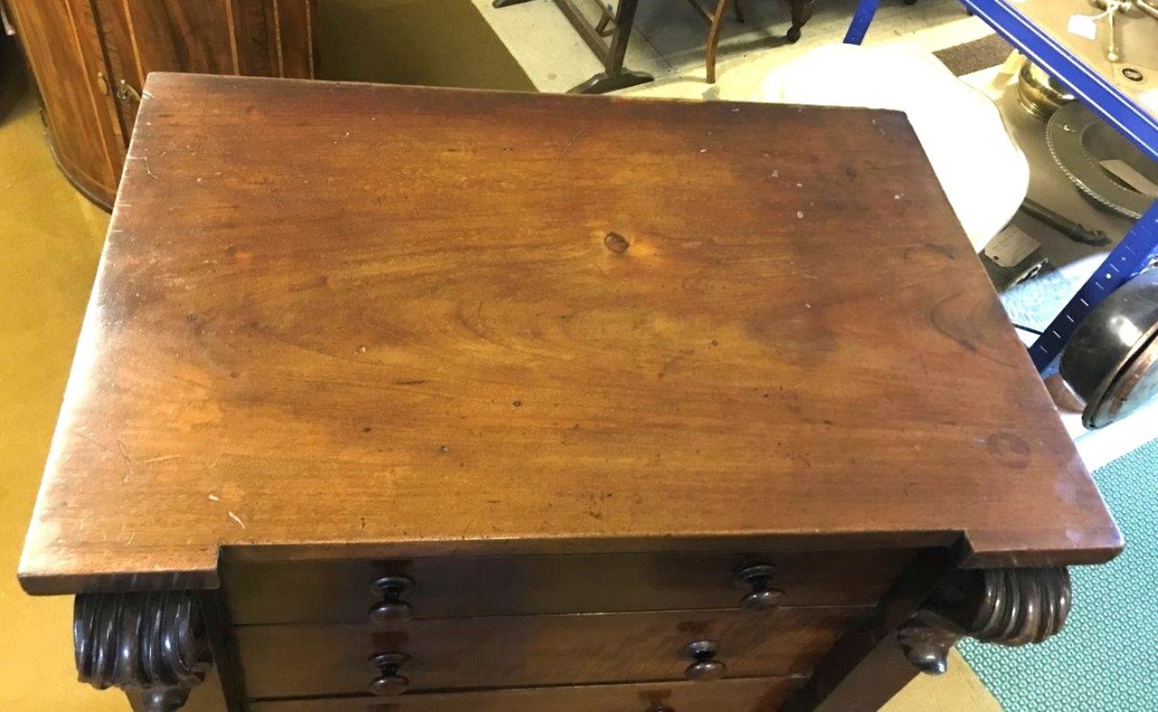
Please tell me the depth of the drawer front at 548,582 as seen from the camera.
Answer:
Close to 760 mm.
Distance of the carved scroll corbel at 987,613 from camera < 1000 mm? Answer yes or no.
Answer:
yes
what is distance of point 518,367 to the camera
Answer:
I'd say 754 mm.
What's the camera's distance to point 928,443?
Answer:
Roughly 758 mm.
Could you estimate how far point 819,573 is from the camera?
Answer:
Looks like 796 mm.
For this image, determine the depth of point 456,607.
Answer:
Its depth is about 776 mm.
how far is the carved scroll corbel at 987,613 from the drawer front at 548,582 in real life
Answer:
About 246 mm, straight-line.
